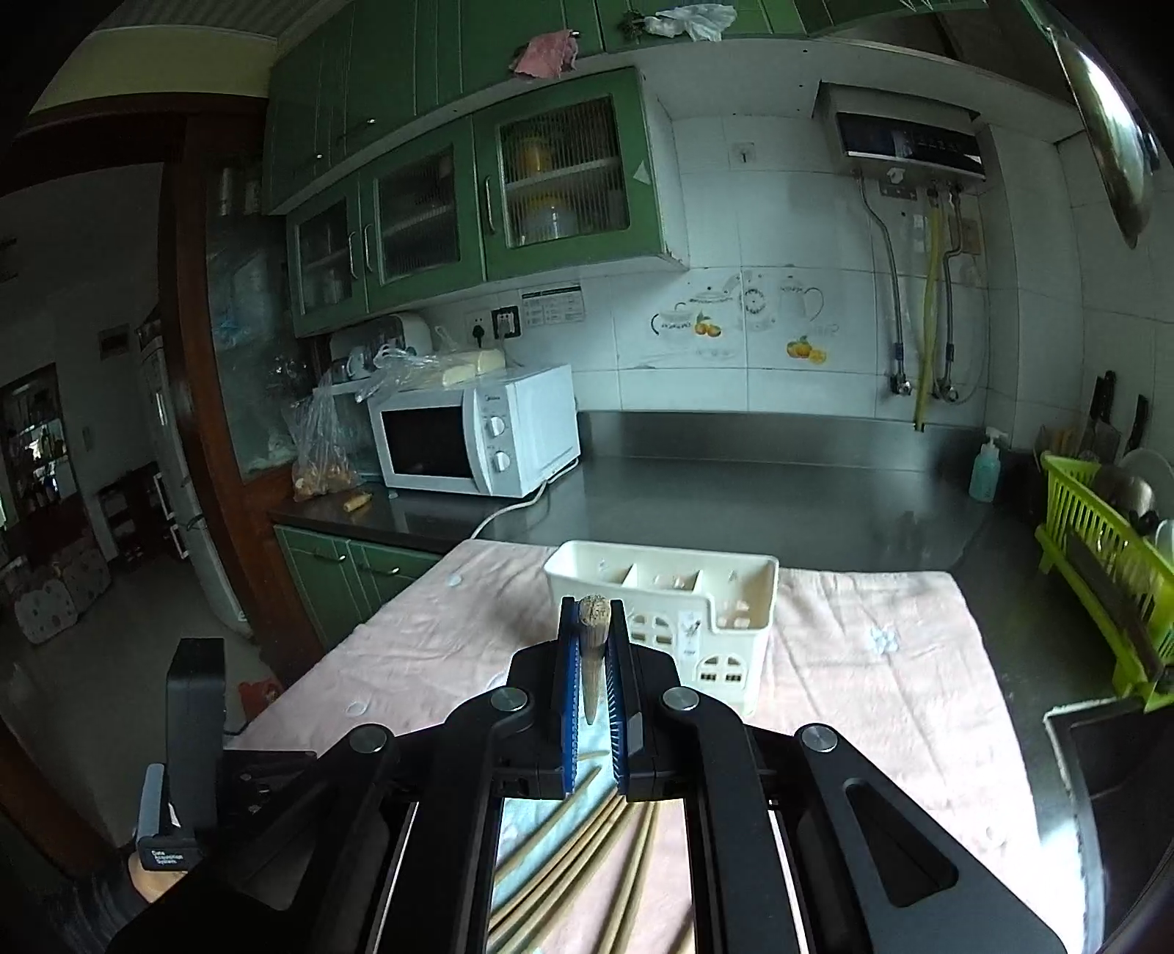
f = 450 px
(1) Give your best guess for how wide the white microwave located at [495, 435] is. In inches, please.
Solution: 9.8 inches
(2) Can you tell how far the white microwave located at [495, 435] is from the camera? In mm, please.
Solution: 898 millimetres
